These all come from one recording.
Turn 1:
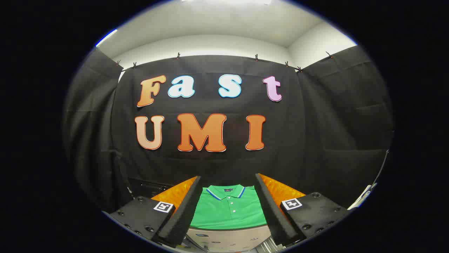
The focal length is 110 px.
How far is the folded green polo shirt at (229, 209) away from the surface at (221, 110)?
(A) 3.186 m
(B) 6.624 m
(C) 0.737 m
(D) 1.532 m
(C)

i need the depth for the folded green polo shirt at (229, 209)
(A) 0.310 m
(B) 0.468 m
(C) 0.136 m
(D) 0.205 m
(A)

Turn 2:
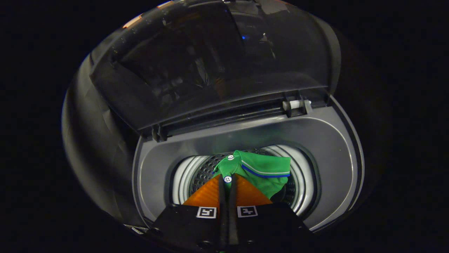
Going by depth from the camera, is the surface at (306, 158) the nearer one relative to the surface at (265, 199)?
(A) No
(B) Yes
(A)

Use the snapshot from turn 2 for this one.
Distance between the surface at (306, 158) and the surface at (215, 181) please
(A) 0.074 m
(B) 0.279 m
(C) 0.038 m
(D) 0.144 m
(D)

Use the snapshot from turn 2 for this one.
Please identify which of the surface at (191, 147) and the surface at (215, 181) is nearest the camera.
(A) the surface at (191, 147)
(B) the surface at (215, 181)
(B)

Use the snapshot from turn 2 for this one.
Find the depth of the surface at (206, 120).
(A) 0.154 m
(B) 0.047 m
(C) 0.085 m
(A)

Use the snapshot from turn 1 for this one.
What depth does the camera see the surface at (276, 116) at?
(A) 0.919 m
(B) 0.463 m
(A)

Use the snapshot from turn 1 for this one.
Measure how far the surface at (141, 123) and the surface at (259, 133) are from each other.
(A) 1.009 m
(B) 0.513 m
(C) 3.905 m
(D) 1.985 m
(A)

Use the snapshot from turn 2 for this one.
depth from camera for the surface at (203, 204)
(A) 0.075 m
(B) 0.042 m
(A)

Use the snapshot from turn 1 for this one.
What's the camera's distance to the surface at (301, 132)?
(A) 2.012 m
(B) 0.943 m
(B)

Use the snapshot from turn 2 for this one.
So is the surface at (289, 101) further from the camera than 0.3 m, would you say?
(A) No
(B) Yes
(A)

